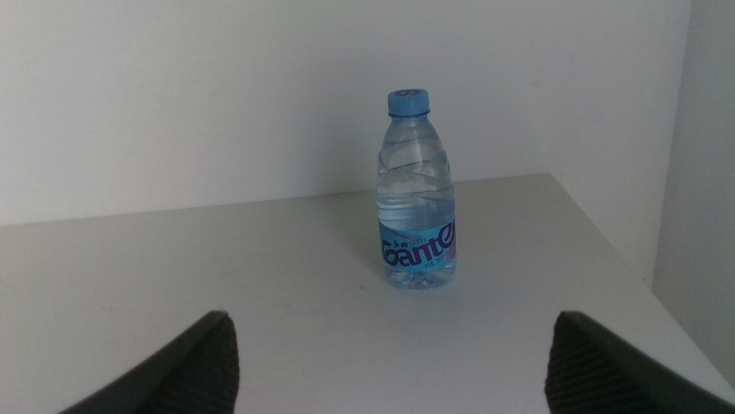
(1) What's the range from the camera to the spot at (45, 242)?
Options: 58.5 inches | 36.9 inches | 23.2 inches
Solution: 23.2 inches
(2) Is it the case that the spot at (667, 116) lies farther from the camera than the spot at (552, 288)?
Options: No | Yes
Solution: Yes
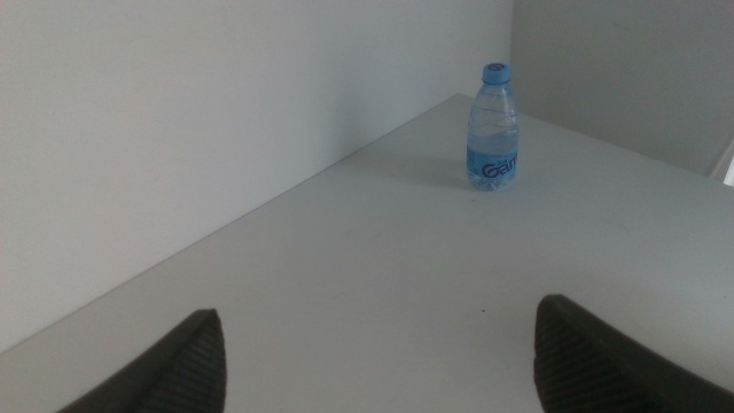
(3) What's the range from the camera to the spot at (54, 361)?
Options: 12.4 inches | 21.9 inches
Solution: 21.9 inches
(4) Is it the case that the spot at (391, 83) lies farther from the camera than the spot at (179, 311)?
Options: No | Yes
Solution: Yes
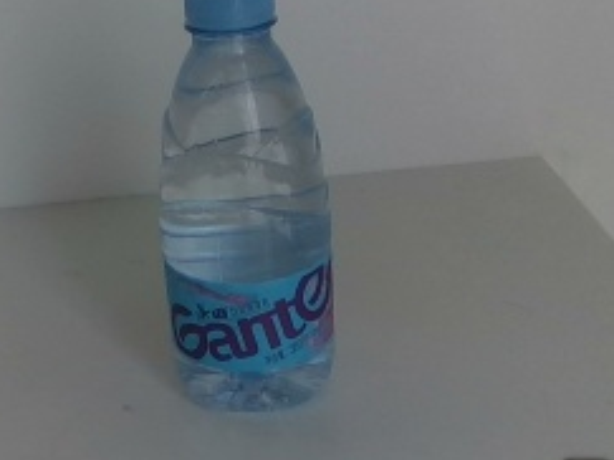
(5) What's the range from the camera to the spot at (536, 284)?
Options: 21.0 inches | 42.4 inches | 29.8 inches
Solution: 21.0 inches
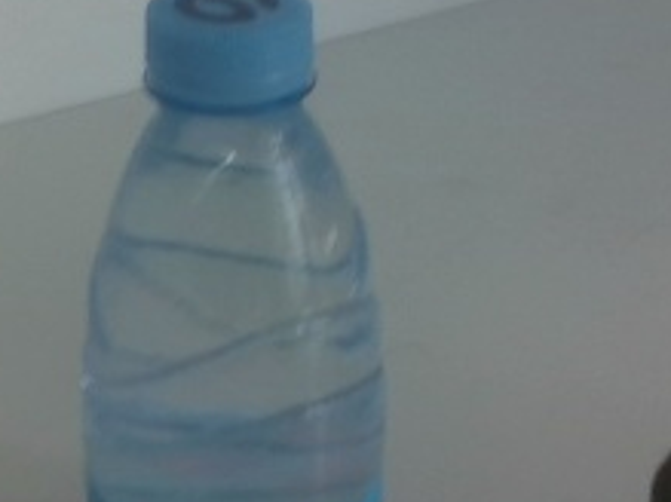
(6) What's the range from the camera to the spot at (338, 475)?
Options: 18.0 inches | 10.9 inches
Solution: 10.9 inches
